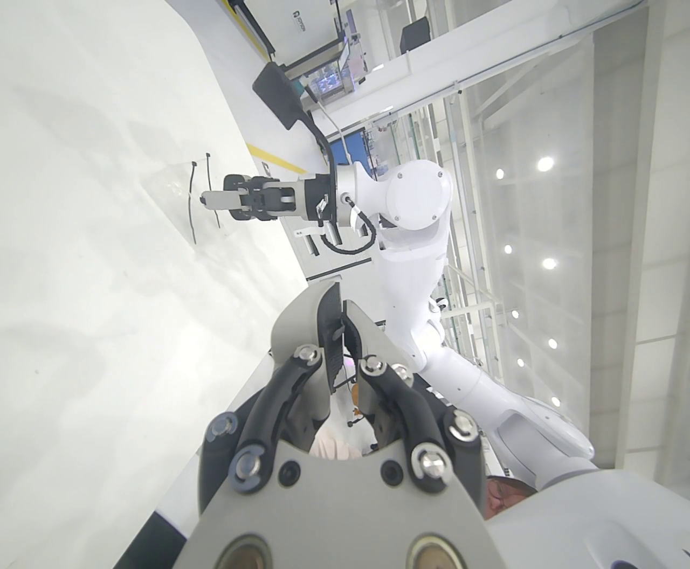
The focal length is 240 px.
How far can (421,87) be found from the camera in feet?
8.563

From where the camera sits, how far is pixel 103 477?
0.175 meters

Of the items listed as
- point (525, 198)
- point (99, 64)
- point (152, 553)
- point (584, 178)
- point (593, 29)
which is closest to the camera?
point (152, 553)

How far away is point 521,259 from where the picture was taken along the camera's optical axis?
3.716m

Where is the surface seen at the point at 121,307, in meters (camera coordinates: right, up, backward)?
(-0.195, -0.018, -0.218)

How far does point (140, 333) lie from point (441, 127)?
15.012 ft

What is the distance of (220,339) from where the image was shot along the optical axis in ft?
1.058

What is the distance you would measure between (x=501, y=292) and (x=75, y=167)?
512.5 centimetres

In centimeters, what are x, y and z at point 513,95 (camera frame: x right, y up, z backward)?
(228.9, 249.2, -310.7)

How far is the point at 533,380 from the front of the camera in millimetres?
4070

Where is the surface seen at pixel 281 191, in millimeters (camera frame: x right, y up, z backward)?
(-64, 113, -280)

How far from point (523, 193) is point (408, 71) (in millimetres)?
2250

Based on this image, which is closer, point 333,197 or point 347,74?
point 333,197

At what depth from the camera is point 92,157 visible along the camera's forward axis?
0.749ft

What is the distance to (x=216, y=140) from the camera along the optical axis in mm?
433

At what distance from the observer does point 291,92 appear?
0.756 feet

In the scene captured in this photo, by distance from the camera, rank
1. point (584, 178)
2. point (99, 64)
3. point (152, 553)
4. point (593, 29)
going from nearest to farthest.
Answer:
point (152, 553)
point (99, 64)
point (593, 29)
point (584, 178)

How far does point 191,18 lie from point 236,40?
525 millimetres

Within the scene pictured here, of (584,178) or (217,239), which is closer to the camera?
(217,239)

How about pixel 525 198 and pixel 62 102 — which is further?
pixel 525 198

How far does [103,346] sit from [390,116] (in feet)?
11.596

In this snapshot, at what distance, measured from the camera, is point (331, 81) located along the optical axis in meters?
2.606

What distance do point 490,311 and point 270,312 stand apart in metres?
4.995
